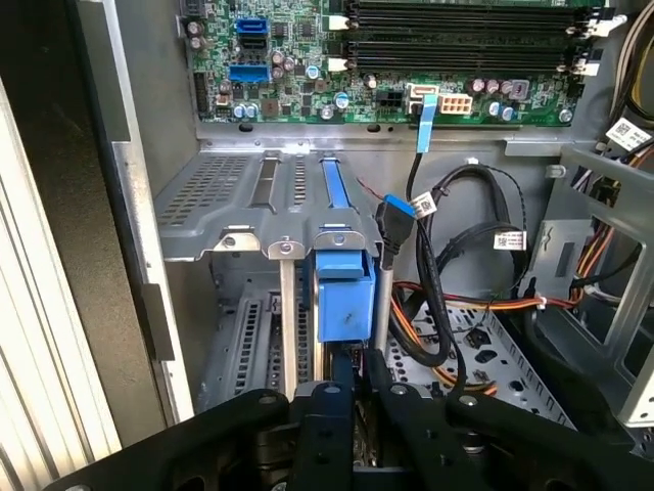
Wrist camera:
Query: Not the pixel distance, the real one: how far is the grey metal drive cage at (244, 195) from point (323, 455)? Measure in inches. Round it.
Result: About 5 inches
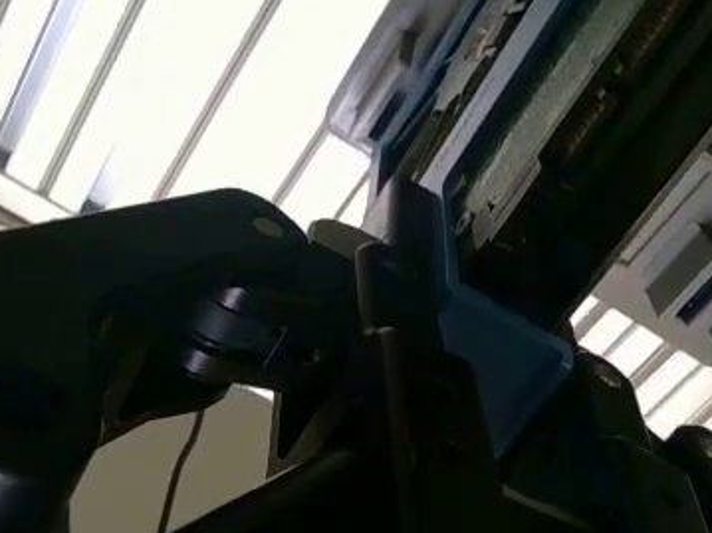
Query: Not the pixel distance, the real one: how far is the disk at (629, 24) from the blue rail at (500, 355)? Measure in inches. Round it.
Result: About 2 inches
